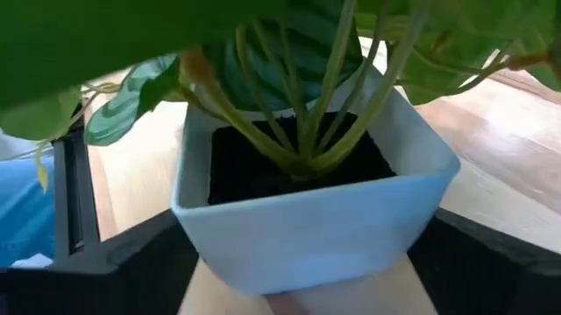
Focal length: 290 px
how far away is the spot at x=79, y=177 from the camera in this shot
16.6 centimetres
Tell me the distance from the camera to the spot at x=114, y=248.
6.2 centimetres
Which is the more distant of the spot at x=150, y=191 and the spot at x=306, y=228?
the spot at x=150, y=191
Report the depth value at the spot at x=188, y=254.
8.5 centimetres
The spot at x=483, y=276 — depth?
6.7 centimetres
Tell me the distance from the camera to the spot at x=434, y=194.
7.1 centimetres
